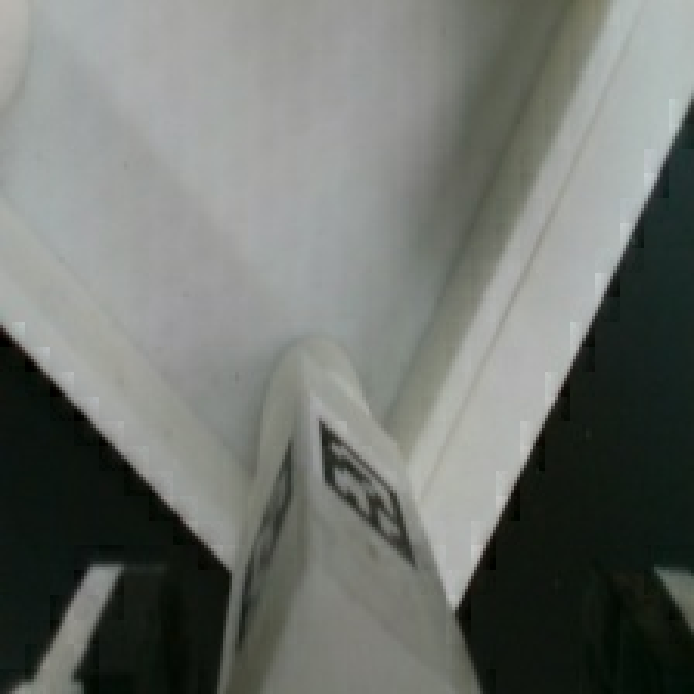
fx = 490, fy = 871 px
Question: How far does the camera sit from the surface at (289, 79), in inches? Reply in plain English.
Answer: From the viewpoint of this photo, the surface at (289, 79) is 5.6 in away.

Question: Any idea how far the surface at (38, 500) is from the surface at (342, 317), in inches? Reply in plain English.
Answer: A string stretched from the surface at (38, 500) to the surface at (342, 317) would measure 3.9 in.

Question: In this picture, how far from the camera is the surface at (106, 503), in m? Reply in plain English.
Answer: In this image, the depth of the surface at (106, 503) is roughly 0.153 m.

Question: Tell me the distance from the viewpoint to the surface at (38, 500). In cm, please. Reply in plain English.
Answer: In this image, the depth of the surface at (38, 500) is roughly 15.0 cm.

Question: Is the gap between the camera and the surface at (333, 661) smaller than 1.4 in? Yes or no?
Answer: No.

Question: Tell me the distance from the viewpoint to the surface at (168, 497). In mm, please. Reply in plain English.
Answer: Measured from the camera, the surface at (168, 497) is 126 mm away.

